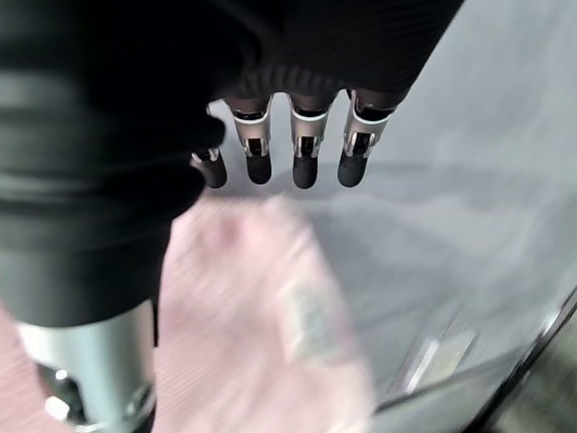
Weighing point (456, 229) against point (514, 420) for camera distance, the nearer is point (456, 229).
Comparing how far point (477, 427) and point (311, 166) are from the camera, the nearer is point (311, 166).
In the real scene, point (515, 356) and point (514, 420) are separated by 0.18 m, point to point.
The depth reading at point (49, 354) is 0.06 m.
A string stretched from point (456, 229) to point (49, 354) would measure 0.38 m.
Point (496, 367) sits 0.66 m from the camera.
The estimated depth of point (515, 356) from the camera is 0.67 m.
